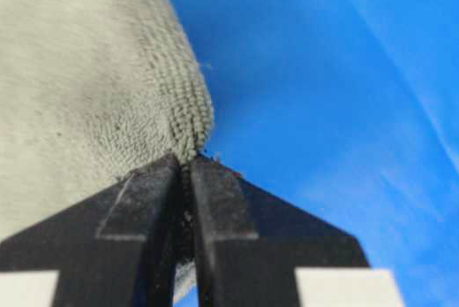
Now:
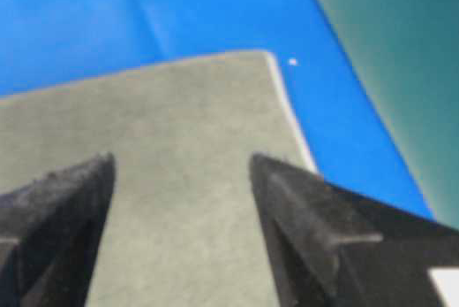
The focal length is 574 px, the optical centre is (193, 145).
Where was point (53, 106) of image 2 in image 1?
out of view
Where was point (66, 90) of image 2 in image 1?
out of view
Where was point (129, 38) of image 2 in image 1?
out of view
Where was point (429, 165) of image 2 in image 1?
out of view
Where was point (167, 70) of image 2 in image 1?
out of view
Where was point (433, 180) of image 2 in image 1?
out of view
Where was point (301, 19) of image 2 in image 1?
out of view
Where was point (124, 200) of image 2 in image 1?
out of view
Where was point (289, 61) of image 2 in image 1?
out of view
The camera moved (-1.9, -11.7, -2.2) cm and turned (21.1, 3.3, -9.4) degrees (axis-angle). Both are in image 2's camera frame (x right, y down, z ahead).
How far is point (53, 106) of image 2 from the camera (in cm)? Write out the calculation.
In image 1: out of view, so can't triangulate
Estimated depth ≈ 38.2 cm
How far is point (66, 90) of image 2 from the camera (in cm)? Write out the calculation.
In image 1: out of view, so can't triangulate
Estimated depth ≈ 38.9 cm
